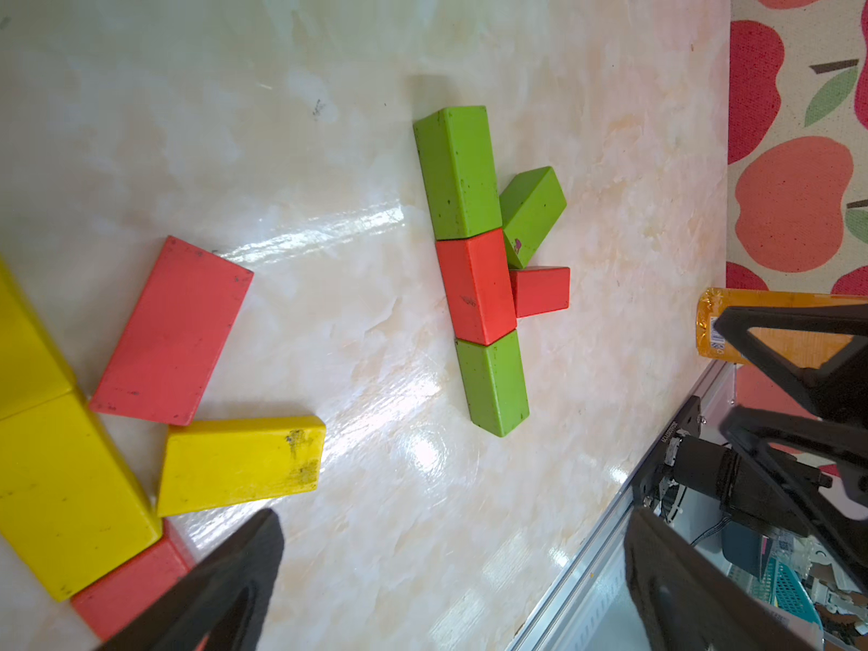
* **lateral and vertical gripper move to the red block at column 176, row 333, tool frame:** 102 mm to the left and 24 mm up
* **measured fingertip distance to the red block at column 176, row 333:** 118 mm
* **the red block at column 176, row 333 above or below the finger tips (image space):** above
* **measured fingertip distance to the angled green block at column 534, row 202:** 186 mm
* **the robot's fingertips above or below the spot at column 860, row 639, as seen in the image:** above
